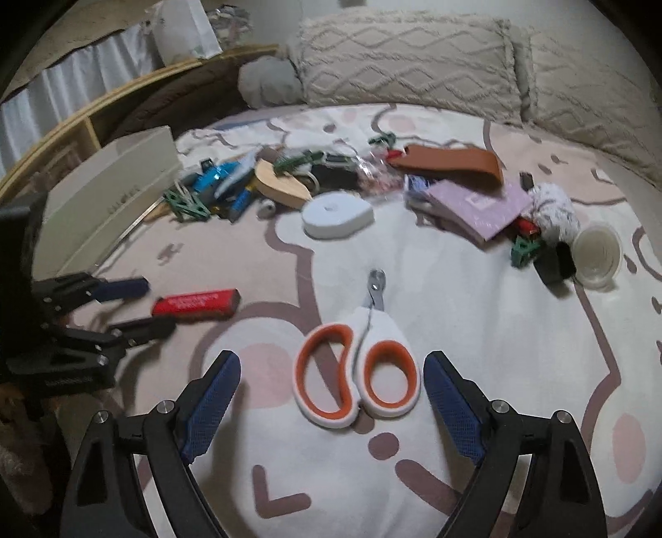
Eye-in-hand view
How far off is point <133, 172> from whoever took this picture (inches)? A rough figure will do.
In camera coordinates, point <133, 172> has a depth of 10 inches.
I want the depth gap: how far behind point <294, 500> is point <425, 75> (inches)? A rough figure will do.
Depth-wise, point <425, 75> exceeds point <294, 500> by 16 inches.
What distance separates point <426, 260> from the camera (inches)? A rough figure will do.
The distance from the camera to point <426, 260> comes out to 6 inches.
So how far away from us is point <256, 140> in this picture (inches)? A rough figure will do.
Along the camera's viewing axis, point <256, 140> is 17 inches out.
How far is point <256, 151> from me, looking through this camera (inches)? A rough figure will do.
Point <256, 151> lies at roughly 11 inches from the camera.
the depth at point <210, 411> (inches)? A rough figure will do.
In this image, the depth of point <210, 411> is roughly 3 inches.
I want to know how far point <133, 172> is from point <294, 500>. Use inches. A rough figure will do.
The direct distance between point <133, 172> and point <294, 500> works out to 16 inches.
